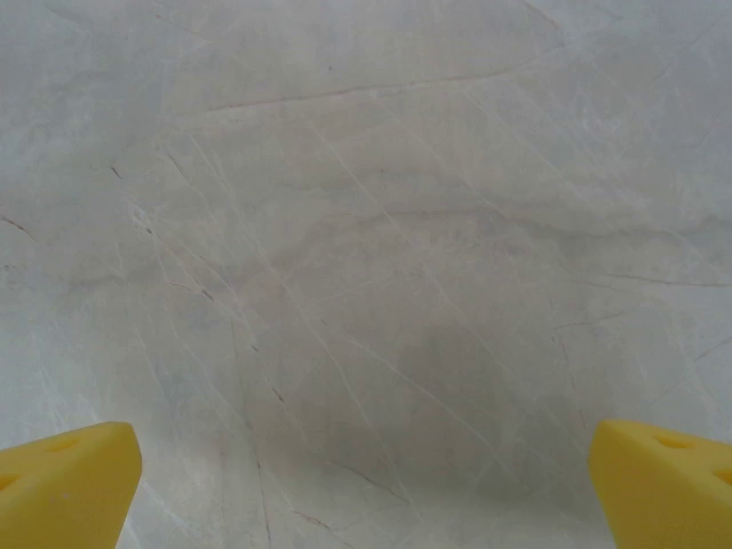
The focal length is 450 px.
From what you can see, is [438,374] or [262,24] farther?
[262,24]

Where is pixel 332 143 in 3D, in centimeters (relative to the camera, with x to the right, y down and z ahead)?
(-0.9, -4.3, 14.6)

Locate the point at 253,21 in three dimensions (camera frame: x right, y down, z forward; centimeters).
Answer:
(-3.8, -9.2, 16.0)

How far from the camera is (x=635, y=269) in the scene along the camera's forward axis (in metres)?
0.122

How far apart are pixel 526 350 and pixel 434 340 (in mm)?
25

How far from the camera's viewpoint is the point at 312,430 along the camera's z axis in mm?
130

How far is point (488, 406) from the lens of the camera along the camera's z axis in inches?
4.82

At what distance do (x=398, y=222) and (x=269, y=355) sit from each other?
56mm

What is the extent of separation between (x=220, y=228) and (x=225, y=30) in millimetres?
75

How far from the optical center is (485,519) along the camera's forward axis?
0.117m

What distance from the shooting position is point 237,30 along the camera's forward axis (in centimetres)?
16.1

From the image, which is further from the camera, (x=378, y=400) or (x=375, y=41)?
(x=375, y=41)

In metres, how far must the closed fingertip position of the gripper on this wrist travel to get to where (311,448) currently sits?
0.041

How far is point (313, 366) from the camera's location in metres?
0.133

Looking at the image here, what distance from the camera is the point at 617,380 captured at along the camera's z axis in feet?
0.387

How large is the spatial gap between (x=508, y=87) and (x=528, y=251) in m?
0.052

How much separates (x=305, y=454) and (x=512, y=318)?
0.070m

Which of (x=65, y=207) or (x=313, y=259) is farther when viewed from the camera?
(x=65, y=207)

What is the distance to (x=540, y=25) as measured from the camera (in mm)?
141

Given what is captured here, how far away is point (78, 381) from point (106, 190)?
6.6cm

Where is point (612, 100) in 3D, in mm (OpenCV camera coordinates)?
(75, -52, 132)

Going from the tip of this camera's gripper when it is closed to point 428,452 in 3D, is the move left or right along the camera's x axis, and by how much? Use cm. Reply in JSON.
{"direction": "right", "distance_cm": 1.8}

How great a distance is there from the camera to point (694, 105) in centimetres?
12.7

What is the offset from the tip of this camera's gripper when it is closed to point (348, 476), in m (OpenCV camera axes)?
(-0.004, 0.021, 0.033)

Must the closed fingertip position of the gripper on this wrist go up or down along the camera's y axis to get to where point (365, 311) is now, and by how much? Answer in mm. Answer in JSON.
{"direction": "up", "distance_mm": 25}
